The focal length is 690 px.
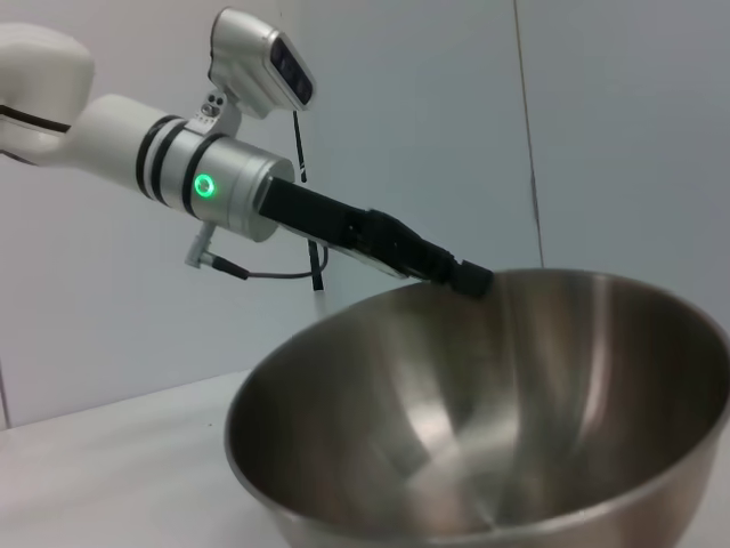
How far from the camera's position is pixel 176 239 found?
2.869 feet

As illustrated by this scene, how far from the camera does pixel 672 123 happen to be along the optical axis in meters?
0.58

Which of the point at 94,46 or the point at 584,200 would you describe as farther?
the point at 94,46

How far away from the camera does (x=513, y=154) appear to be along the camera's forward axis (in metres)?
0.71

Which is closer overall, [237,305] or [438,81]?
[438,81]

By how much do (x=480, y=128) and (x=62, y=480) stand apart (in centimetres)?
51.6

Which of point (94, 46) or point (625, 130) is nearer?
point (625, 130)

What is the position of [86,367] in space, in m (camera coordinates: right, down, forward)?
(-0.332, 0.106, 0.809)

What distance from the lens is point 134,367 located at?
843 millimetres

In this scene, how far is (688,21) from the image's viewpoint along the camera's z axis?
555mm

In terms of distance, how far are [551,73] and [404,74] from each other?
0.21 m

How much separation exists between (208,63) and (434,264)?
1.951 feet

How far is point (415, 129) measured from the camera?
0.81 metres

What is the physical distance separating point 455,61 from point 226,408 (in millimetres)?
445

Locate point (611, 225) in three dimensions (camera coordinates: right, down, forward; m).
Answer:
(0.221, -0.046, 0.640)

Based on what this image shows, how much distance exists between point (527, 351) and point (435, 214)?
403mm

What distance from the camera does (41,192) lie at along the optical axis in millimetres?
775

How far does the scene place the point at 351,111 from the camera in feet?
2.94

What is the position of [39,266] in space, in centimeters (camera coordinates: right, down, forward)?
(-37.0, -1.0, 77.6)

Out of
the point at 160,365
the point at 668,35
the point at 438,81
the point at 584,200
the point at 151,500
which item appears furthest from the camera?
the point at 160,365

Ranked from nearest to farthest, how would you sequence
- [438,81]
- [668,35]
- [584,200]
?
[668,35]
[584,200]
[438,81]

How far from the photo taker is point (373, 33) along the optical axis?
84.1 centimetres

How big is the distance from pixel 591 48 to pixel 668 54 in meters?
0.07
